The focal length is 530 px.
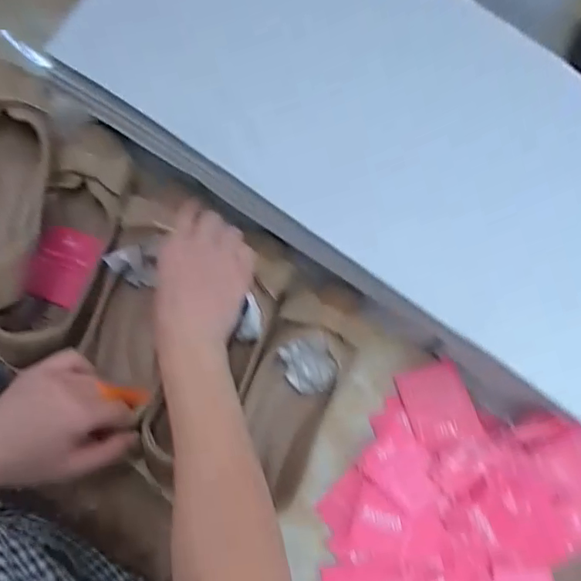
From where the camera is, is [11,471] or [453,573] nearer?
[11,471]

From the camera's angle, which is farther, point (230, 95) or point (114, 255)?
point (230, 95)

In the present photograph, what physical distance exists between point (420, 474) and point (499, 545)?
0.304 feet

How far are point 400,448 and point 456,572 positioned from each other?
0.12 m

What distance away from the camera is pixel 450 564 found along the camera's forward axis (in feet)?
1.48

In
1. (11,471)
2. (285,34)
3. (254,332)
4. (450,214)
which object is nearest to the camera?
(11,471)

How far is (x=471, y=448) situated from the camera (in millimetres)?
483

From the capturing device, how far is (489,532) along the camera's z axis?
463 mm

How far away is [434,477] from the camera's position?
47.2cm

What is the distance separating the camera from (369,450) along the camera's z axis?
47.1 cm

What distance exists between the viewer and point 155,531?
1.408 feet

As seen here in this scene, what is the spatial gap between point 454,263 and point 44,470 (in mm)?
600

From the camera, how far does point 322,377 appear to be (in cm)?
47.4

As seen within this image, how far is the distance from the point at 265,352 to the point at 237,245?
0.10 metres

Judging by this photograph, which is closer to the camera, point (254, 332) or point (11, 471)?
point (11, 471)

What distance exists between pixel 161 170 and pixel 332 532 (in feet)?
1.21

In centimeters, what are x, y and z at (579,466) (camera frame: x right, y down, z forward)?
(26.7, 16.7, 49.9)

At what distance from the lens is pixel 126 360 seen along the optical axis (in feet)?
1.76

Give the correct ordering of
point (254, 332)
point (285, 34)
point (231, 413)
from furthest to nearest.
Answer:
point (285, 34), point (254, 332), point (231, 413)

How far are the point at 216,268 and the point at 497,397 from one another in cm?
27.1

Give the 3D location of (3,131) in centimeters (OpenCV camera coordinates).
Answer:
(-24.9, -13.4, 46.1)

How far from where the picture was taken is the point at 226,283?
439 millimetres

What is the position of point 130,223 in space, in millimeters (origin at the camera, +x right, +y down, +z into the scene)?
(-144, -57, 475)
